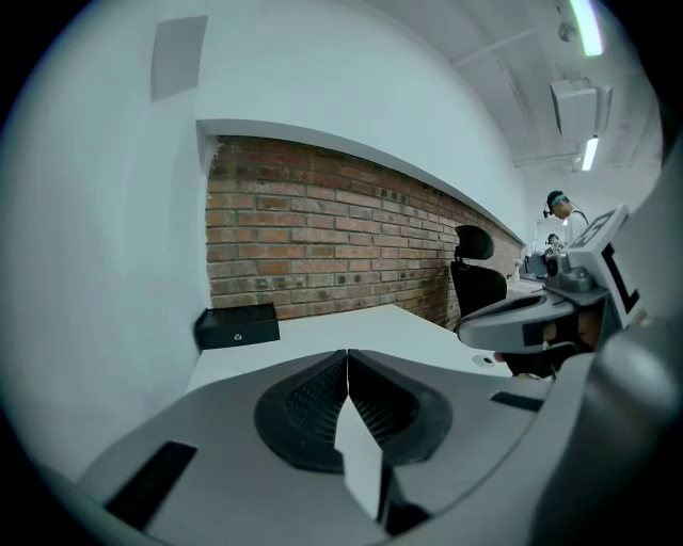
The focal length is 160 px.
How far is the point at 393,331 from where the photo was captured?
0.550 m

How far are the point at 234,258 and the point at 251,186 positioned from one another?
0.851 feet

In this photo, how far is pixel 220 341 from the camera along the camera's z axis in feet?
1.226

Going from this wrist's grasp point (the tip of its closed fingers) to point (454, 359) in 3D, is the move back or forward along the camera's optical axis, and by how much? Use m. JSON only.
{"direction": "forward", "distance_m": 0.264}

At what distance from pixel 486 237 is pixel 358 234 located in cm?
63.0

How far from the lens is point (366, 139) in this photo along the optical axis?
478mm

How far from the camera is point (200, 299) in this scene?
0.416 m

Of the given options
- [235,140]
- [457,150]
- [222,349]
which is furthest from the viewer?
[457,150]

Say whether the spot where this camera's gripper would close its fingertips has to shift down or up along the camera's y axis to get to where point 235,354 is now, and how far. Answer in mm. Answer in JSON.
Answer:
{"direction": "down", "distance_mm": 173}

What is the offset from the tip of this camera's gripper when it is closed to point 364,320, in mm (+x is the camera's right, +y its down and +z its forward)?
(79, 143, 523)

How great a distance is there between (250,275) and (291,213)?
0.879 feet

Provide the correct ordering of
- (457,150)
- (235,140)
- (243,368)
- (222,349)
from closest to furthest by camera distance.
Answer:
(243,368) < (222,349) < (235,140) < (457,150)

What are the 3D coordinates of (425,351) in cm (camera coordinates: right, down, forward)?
(24.8, 24.0, 42.8)

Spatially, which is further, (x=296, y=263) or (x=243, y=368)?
(x=296, y=263)

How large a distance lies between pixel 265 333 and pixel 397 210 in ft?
2.557

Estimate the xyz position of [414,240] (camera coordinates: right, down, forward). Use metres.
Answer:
(0.396, -0.175, 0.844)

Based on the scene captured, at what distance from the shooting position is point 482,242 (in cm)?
64.8

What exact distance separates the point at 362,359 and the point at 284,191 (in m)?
0.603

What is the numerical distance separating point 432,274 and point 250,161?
3.625 feet

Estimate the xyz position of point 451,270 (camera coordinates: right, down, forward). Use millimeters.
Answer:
(725, -10, 958)

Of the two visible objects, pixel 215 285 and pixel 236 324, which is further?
pixel 215 285

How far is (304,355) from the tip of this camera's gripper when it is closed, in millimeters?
360

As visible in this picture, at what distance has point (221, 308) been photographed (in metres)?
0.476

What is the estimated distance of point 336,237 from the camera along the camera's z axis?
2.119 ft

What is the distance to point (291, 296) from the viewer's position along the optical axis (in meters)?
0.599

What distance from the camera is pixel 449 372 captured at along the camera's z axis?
0.189 ft

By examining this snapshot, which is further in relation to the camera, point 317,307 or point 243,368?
point 317,307
